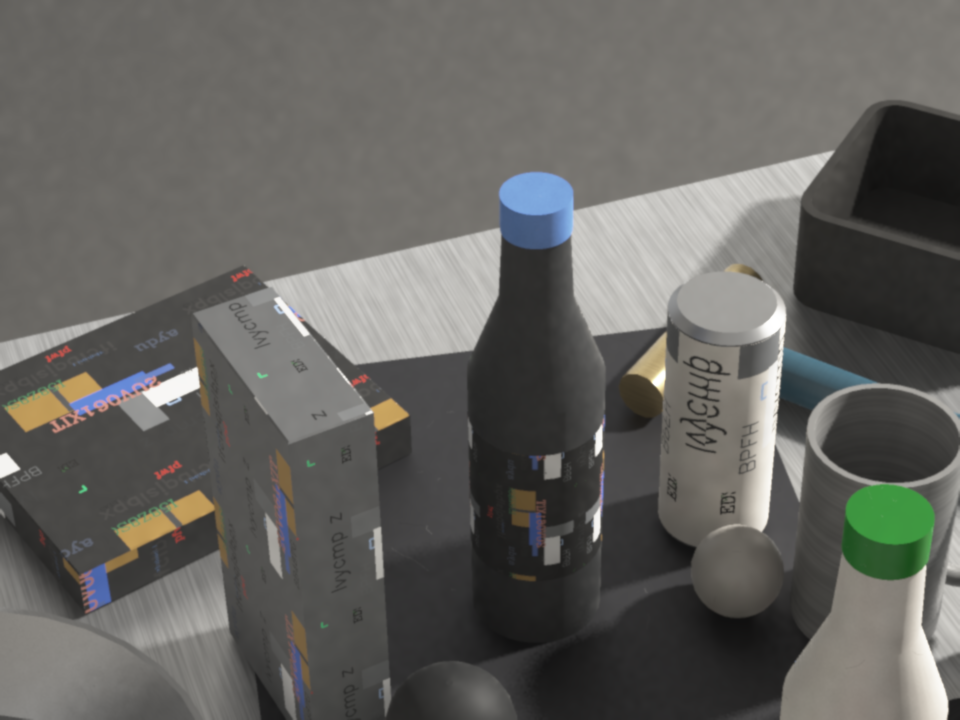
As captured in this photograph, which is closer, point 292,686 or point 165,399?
point 292,686

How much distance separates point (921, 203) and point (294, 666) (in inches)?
20.56

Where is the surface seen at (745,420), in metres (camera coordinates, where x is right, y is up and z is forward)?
(0.121, -0.028, 1.034)

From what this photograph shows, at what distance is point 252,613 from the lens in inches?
39.46

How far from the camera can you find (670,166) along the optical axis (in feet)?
9.47

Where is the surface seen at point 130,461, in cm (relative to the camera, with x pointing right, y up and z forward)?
(-17.0, -4.9, 110.6)

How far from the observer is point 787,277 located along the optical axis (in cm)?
125.8

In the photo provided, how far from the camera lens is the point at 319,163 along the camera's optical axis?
290.4 cm

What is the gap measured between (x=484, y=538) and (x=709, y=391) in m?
0.12

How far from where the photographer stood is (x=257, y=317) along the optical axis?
929 mm

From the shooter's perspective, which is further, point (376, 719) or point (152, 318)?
point (152, 318)

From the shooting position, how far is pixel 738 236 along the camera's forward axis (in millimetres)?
1288

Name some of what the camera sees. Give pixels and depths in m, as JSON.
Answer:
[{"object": "box", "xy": [294, 510], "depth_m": 0.891}, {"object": "can", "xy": [719, 404], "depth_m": 1.026}]

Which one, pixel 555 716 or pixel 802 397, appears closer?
pixel 555 716

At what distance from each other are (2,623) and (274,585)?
13.7 centimetres

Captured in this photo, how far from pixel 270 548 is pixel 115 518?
159mm

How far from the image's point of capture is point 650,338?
121.6 centimetres

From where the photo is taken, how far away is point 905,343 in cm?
121.1
